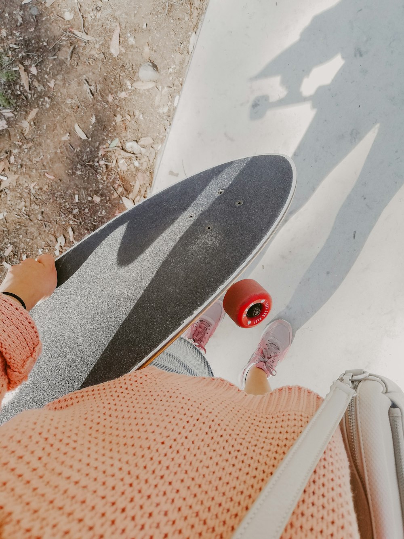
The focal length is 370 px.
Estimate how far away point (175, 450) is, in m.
0.477
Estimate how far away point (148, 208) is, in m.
0.927
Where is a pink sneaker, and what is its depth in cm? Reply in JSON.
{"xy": [270, 349], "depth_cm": 95.7}
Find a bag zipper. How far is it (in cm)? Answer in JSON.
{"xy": [352, 420], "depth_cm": 50.4}
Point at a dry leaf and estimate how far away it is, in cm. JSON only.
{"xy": [115, 42], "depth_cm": 104.9}
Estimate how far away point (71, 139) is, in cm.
106.1
